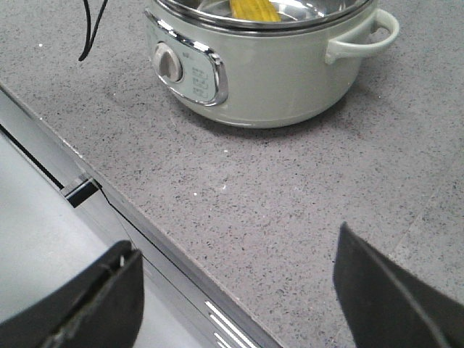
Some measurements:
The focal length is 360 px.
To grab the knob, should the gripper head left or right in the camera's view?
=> left
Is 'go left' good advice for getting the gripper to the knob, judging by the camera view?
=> yes
